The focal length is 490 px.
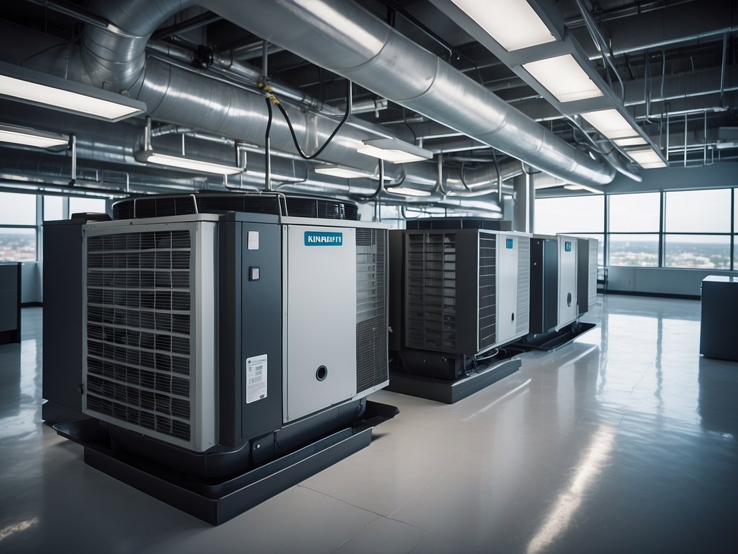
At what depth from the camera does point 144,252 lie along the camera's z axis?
2268 mm

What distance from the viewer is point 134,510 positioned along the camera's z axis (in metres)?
2.26

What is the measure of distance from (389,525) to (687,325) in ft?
23.8

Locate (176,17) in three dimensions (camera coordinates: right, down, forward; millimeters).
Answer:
(-1484, -1998, 3739)

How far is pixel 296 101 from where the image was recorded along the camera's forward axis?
4.54 meters

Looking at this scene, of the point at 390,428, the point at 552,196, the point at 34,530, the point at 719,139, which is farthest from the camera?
the point at 552,196

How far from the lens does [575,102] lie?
356cm

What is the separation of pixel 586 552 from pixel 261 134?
4.02m

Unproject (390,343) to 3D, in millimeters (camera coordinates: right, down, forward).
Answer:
(192, 583, 4291)

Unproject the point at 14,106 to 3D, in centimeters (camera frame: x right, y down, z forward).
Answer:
(-311, -149, 425)

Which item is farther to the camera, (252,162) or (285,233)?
(252,162)

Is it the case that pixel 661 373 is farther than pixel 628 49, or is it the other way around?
pixel 661 373

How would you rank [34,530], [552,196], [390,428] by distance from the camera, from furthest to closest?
[552,196] → [390,428] → [34,530]

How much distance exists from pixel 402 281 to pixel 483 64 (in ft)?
7.88

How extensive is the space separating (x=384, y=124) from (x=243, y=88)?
300 cm

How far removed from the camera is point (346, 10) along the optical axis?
2458 millimetres

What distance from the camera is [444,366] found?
4.11 metres

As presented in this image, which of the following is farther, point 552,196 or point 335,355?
point 552,196

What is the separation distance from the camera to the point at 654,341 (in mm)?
6382

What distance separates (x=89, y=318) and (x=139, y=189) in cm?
628

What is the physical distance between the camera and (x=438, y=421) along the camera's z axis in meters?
3.49

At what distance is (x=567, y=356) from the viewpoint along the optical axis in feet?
18.6

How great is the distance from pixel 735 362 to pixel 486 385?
304cm
